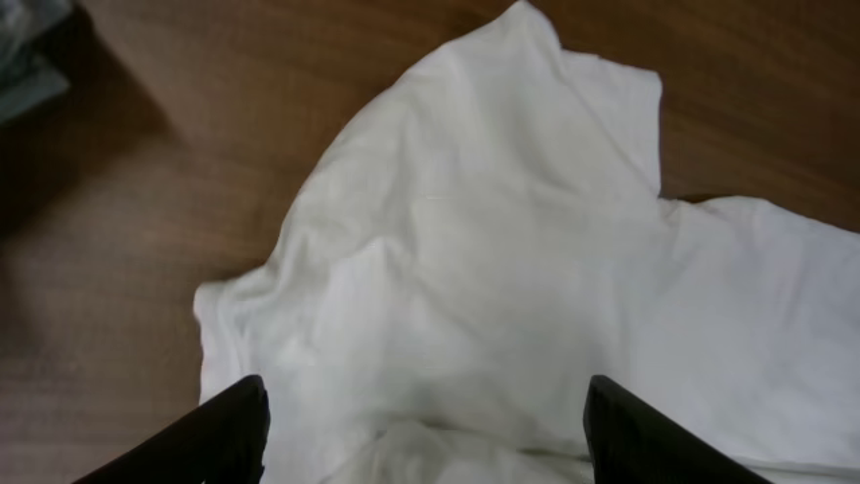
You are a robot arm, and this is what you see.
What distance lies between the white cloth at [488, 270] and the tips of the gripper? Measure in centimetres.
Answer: approximately 15.4 cm
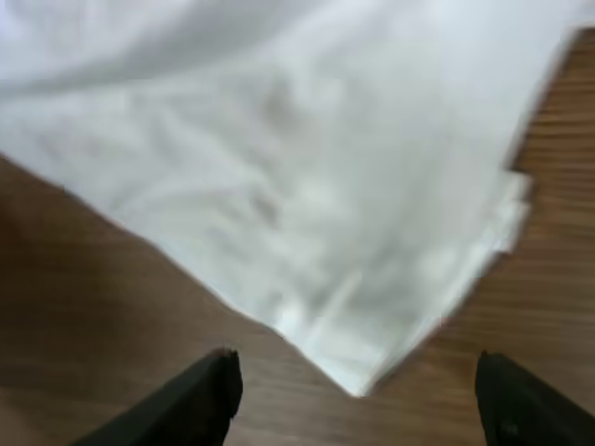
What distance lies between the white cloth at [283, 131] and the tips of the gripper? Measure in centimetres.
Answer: approximately 8.7 cm
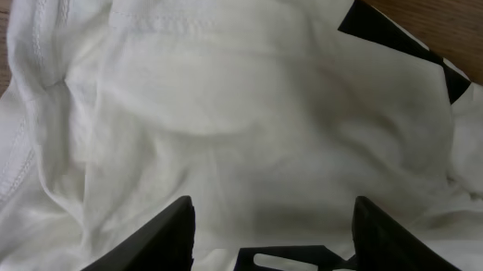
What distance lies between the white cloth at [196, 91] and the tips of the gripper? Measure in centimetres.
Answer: approximately 7.3 cm
